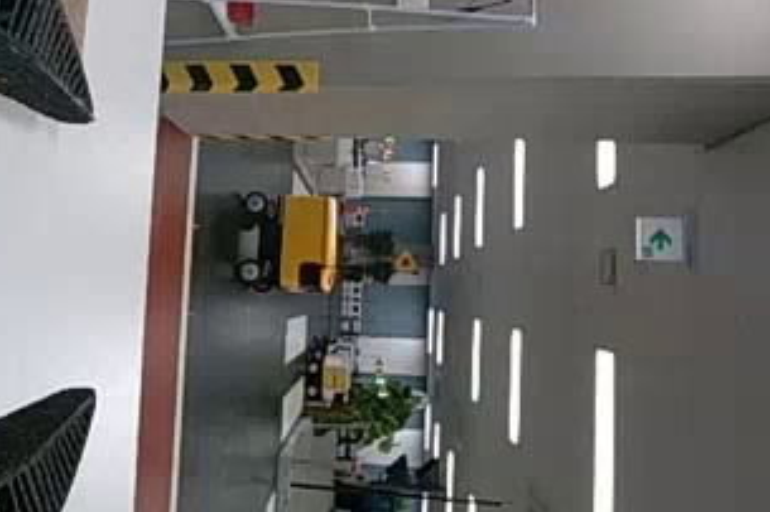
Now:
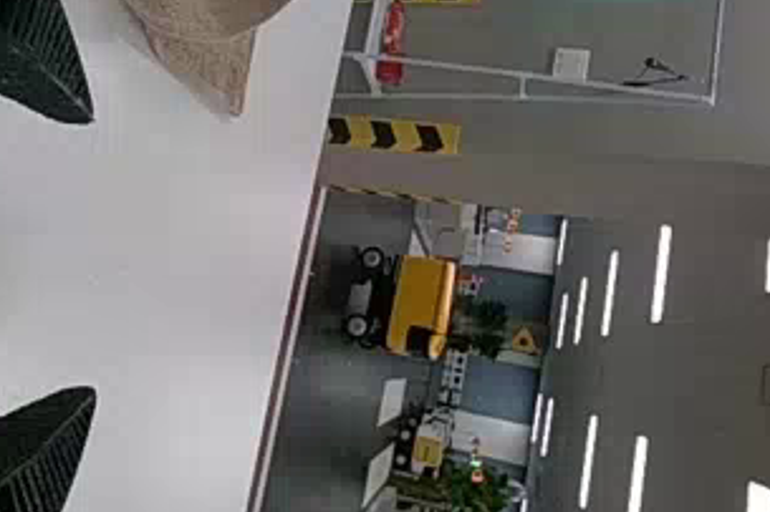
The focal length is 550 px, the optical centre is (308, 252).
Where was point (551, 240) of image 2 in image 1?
[426, 165]
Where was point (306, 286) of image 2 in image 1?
[192, 239]
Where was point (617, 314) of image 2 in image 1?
[487, 226]
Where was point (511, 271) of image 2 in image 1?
[392, 198]
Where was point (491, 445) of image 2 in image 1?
[392, 362]
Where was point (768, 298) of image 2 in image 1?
[600, 194]
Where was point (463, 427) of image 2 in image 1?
[366, 351]
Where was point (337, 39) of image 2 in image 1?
out of view
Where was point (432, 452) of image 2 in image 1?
[340, 379]
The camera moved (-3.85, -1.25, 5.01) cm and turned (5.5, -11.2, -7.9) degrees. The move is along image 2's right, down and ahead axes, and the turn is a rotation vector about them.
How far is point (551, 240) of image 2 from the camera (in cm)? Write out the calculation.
Same point in image 1: (426, 165)
Lens distortion: small
Corrected for the turn = (426, 165) rotated by (-5.5, 11.2, 7.9) degrees = (551, 240)
Parallax in x = 551 - 551 = 0 px, too small to triangulate
Estimated depth ~ 1396.1 cm
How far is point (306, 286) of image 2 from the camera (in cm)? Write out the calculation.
Same point in image 1: (192, 239)
Lens distortion: small
Corrected for the turn = (192, 239) rotated by (-5.5, 11.2, 7.9) degrees = (300, 283)
Parallax in x = 300 - 306 = -6 px, too small to triangulate
Estimated depth ~ 328.6 cm
